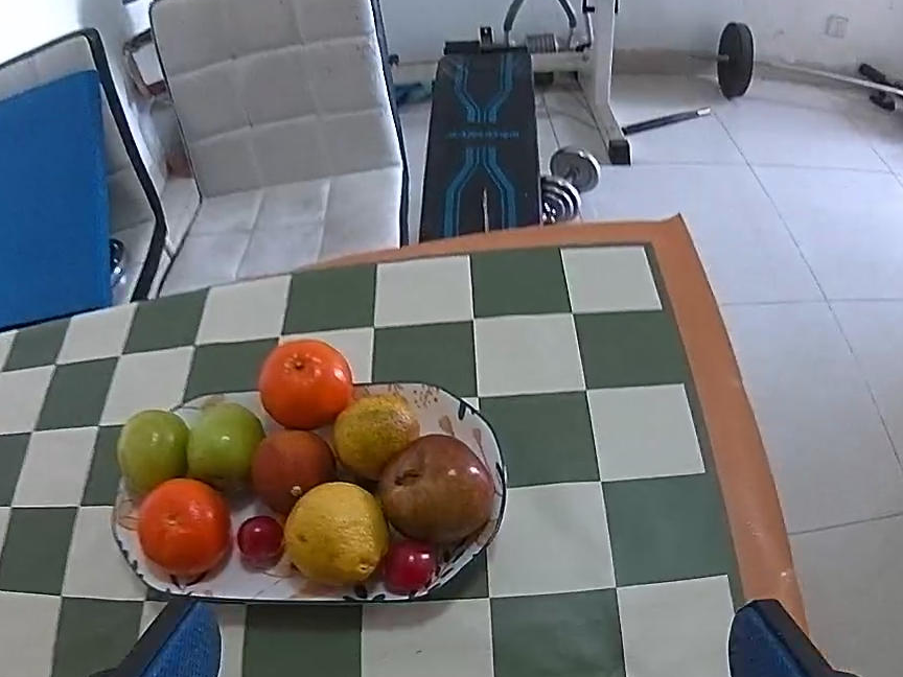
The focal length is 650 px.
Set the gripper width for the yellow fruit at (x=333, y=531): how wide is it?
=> About 0.058 metres across.
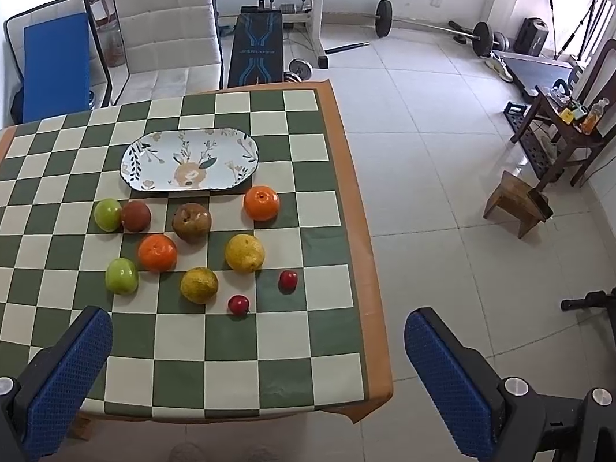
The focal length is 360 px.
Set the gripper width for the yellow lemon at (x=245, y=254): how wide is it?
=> About 0.061 metres across.
